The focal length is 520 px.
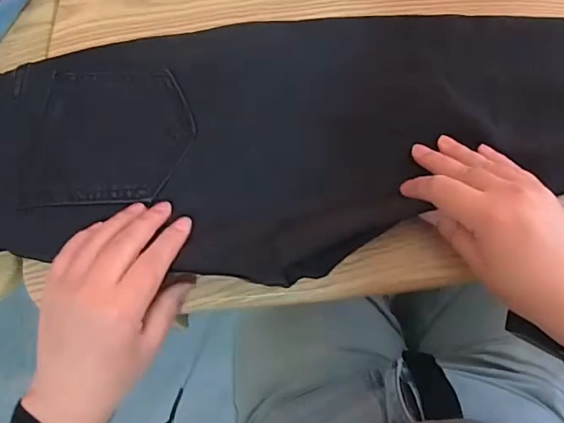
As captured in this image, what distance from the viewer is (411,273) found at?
0.331 meters

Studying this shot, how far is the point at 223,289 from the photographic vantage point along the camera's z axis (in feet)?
1.119

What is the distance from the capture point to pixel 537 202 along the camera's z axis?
0.270m

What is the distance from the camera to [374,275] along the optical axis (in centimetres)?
33.1

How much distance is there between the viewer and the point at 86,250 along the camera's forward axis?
0.306 m

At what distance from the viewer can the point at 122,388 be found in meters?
0.288

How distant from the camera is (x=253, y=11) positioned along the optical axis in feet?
1.279

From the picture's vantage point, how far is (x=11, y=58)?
42.5cm

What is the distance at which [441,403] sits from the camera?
1.268ft
